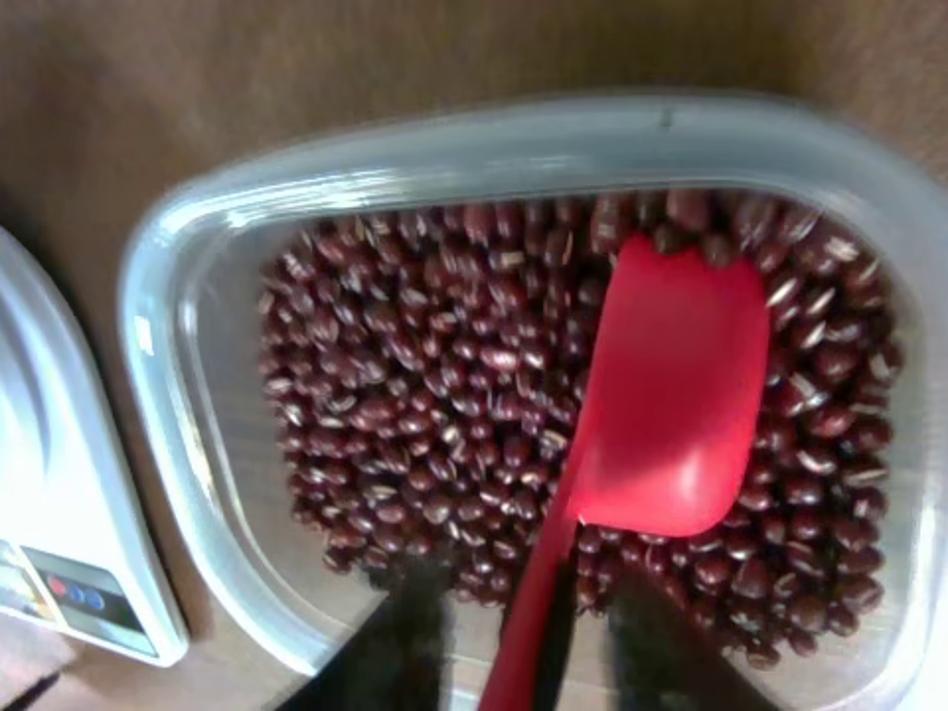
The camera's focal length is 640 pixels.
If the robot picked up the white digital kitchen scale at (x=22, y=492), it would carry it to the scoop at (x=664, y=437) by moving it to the right in the frame.
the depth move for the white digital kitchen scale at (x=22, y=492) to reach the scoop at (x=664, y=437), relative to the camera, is closer
